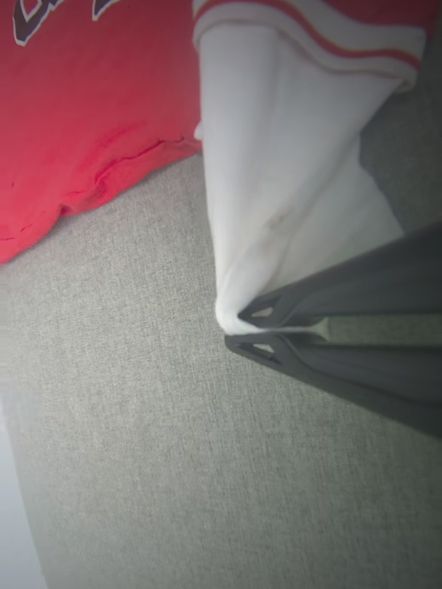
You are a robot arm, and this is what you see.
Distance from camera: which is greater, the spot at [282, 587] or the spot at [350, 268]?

the spot at [282, 587]

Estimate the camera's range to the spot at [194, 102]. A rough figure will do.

roughly 14 cm

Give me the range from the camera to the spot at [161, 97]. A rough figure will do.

roughly 15 cm

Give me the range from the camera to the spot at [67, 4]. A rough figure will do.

roughly 18 cm

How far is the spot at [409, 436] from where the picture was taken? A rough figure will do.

roughly 11 cm

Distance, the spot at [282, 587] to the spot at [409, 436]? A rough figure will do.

roughly 10 cm

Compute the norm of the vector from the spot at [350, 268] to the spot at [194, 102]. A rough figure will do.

roughly 12 cm

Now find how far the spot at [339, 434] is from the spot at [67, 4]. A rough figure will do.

roughly 28 cm

